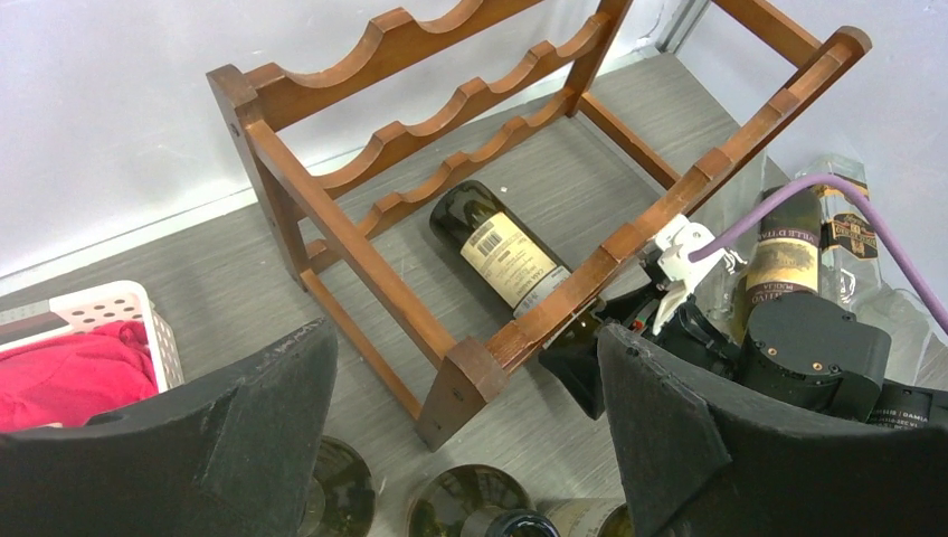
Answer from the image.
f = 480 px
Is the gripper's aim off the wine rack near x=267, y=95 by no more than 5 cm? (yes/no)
No.

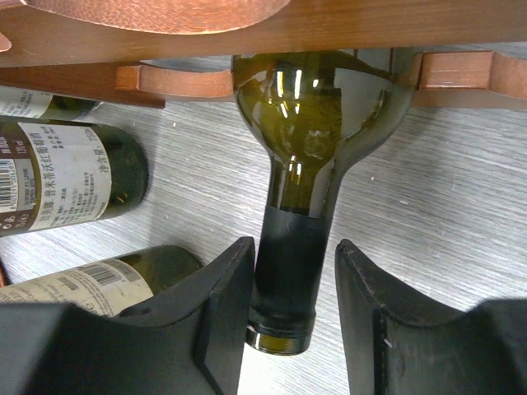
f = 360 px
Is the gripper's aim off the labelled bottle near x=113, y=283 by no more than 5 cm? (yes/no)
No.

